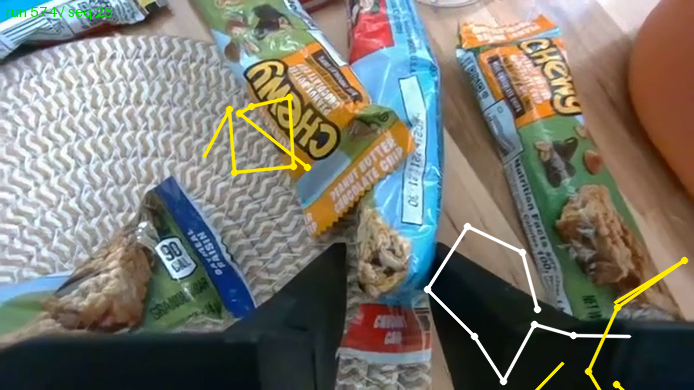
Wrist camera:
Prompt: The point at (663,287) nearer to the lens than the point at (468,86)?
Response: yes

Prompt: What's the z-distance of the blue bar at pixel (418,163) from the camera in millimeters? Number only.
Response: 92

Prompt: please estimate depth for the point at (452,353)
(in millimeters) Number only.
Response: 81

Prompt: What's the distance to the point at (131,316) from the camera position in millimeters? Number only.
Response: 88

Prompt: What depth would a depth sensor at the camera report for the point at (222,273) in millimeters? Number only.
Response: 95

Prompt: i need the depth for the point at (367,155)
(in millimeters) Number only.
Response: 93

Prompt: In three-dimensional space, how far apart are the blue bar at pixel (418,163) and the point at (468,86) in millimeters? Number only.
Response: 64

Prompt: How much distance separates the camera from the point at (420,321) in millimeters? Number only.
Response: 107

